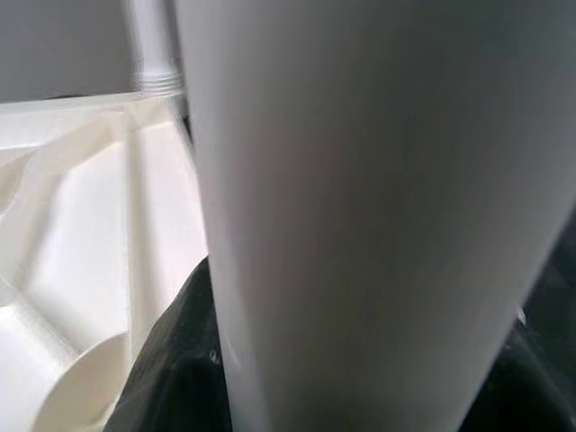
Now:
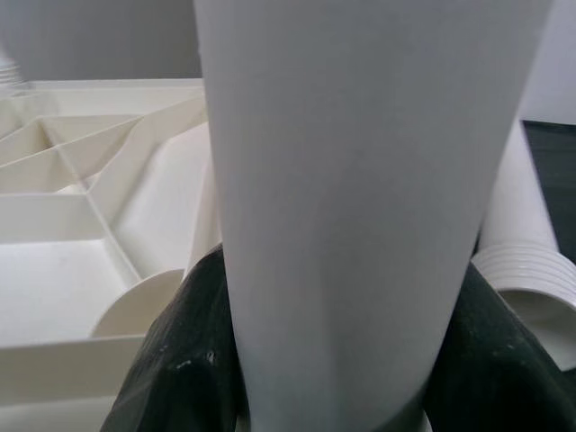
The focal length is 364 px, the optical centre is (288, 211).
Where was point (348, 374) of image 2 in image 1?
out of view
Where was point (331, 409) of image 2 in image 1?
out of view
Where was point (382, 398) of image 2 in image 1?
out of view
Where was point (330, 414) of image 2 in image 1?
out of view
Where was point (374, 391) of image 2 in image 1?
out of view
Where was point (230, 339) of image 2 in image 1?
on the gripper
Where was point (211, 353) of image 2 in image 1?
on the gripper
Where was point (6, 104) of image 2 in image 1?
out of view
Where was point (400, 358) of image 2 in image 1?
out of view
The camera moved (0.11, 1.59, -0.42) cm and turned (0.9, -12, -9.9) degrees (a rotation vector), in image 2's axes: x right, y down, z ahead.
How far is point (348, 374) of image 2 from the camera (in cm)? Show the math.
In image 1: out of view, so can't triangulate
Depth ≈ 5.4 cm
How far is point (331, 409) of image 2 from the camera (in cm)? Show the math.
In image 1: out of view, so can't triangulate
Depth ≈ 5.7 cm
